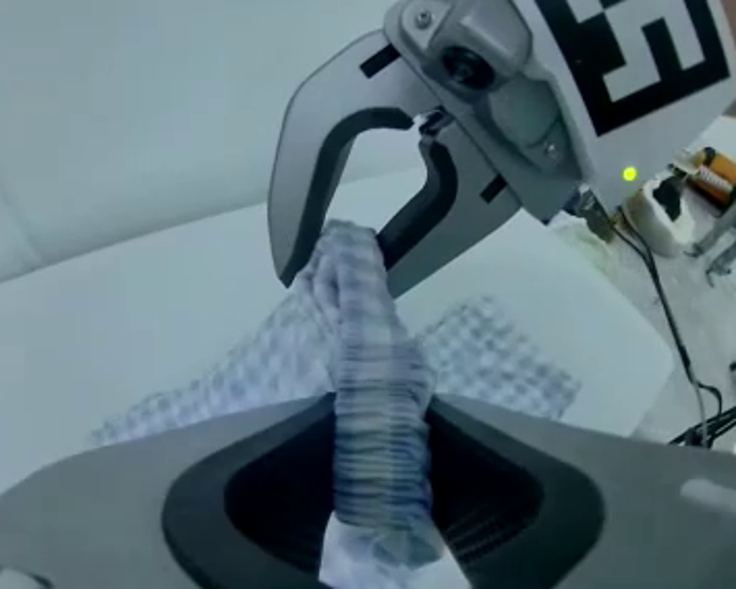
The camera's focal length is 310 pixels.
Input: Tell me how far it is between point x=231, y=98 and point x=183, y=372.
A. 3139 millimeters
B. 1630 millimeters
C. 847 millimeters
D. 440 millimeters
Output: D
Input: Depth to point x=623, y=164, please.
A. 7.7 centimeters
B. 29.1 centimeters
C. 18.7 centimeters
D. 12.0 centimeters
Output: A
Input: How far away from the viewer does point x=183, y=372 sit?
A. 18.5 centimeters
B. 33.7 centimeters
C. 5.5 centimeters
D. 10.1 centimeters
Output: B
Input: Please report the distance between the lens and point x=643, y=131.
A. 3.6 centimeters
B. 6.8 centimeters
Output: B
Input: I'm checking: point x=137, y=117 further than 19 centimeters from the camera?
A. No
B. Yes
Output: B
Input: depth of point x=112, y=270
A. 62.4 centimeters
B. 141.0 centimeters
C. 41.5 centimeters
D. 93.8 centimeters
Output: C
